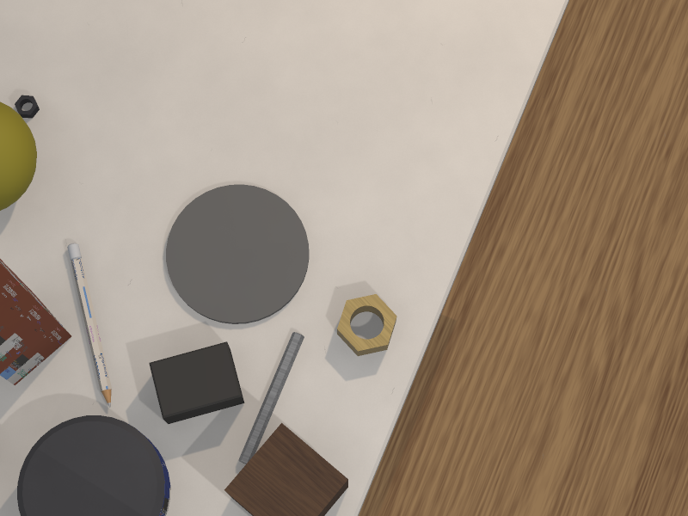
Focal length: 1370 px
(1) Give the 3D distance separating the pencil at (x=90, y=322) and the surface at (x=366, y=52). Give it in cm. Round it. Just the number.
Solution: 25
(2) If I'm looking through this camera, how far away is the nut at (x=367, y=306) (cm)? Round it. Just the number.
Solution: 83
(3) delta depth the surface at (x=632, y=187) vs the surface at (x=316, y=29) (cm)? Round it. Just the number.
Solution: 74
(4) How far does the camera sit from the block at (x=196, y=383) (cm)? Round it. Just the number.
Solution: 81
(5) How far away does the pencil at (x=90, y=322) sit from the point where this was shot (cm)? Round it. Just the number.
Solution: 84
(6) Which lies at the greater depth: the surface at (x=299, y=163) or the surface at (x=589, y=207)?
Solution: surface at (x=589, y=207)
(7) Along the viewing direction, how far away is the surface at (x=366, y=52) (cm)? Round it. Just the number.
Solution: 89
